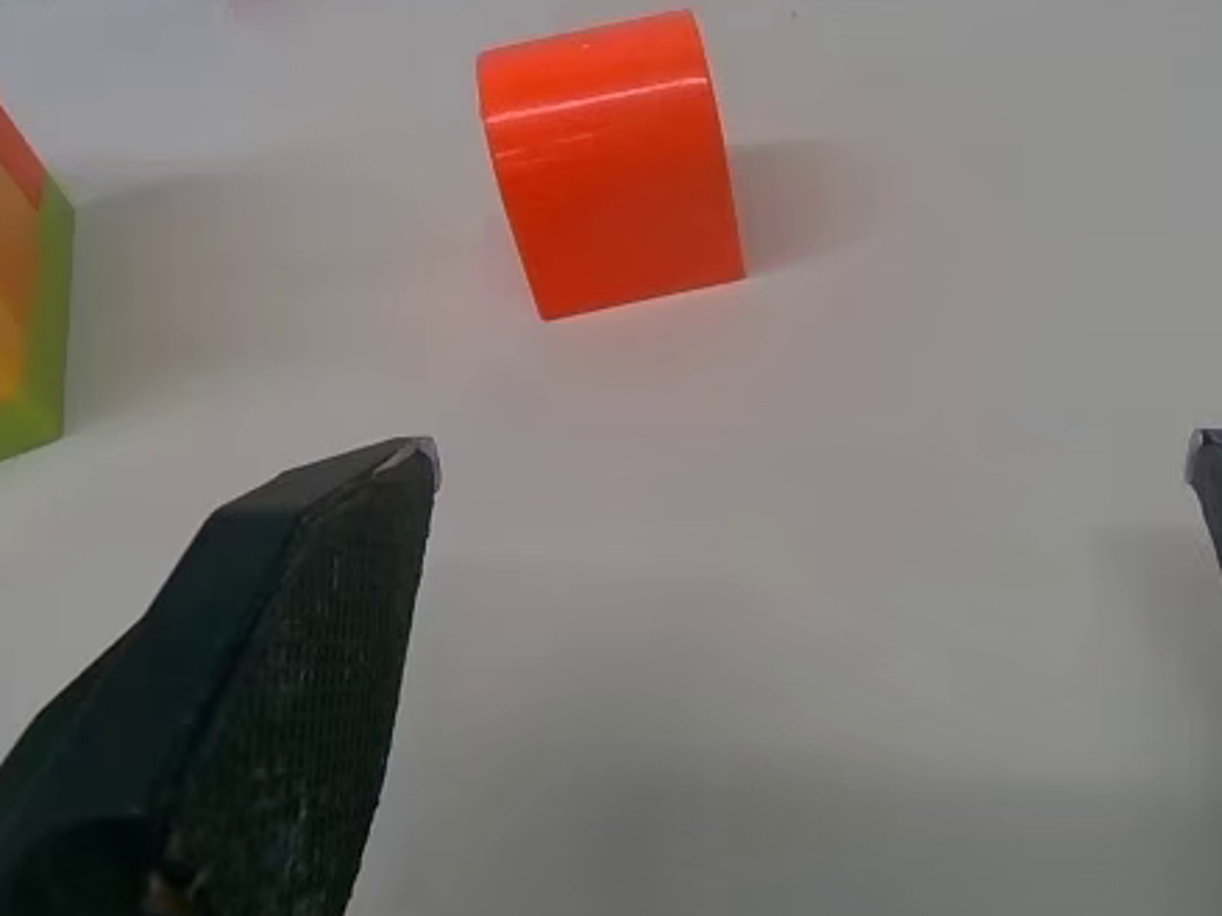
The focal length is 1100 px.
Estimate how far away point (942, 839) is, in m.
0.100
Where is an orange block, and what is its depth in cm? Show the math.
Location: (611, 160)
Opposite edges: (498, 189), (724, 142)
Apparent size = √((724 - 498)² + (189 - 142)²) = 231 px
True size ≈ 3.3 cm
Distance from the camera = focal length · true size / apparent size = 1100 · 3.3 / 231 = 15.7 cm
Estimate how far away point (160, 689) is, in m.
0.062
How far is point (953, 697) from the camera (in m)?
0.109
